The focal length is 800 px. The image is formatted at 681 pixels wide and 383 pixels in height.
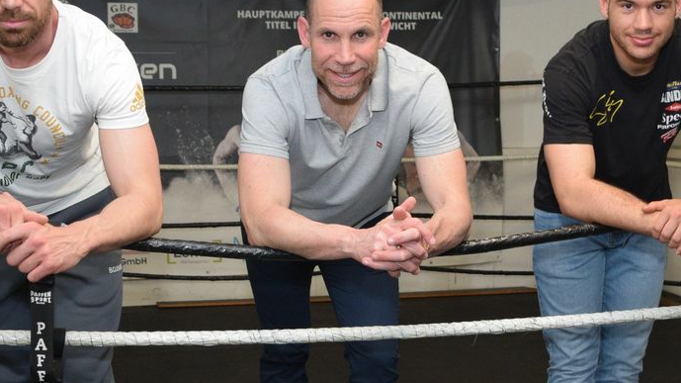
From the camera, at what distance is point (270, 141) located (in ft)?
6.16

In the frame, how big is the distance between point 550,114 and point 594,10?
3947mm

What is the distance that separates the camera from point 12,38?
167cm

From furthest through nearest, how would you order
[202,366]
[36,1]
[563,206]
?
1. [202,366]
2. [563,206]
3. [36,1]

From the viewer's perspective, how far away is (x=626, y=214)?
1.85 metres

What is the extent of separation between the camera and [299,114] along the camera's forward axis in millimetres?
1914

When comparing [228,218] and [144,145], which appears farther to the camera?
[228,218]

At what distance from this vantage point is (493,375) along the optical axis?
3.68 m

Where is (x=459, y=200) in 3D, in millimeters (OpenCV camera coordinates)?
(277, 21, 1870)

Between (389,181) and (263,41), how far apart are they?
329cm

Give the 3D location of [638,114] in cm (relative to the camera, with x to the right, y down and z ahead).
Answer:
(78, -20, 209)

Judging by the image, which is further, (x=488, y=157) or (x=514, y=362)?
(x=488, y=157)

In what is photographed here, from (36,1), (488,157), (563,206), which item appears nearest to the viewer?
(36,1)

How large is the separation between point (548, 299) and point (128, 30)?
3.63 metres

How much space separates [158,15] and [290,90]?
3358mm

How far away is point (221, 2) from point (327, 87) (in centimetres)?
341

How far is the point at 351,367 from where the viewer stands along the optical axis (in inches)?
74.9

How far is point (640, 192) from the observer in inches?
86.8

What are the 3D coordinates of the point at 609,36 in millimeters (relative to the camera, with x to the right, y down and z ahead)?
(708, -409, 2105)

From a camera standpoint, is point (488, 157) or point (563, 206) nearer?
point (563, 206)

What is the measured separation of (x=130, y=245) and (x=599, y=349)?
1.27 m

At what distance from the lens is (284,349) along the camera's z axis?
2009 mm

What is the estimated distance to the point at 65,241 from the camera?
1.47 m
